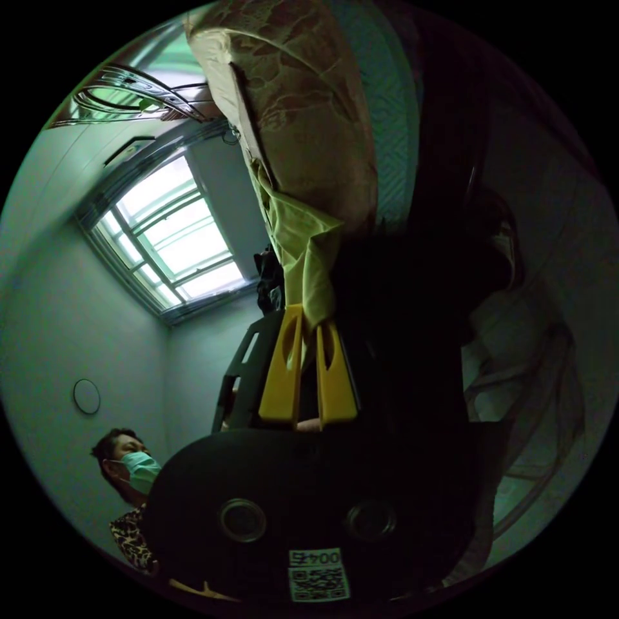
Compare the depth of the spot at pixel column 212, row 336 and the spot at pixel column 228, row 166; which is closer to the camera?
a. the spot at pixel column 228, row 166 b. the spot at pixel column 212, row 336
Answer: a
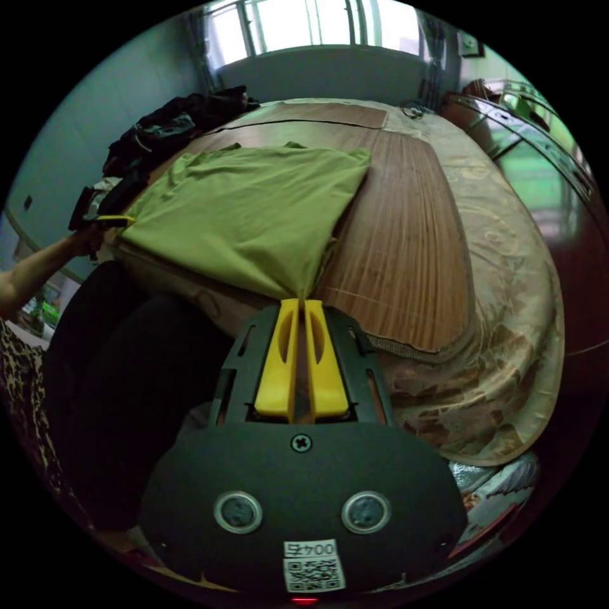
Compare the depth of the spot at pixel column 412, row 367 and the spot at pixel column 362, row 270; which is closer to the camera?
a. the spot at pixel column 362, row 270 b. the spot at pixel column 412, row 367
Answer: b
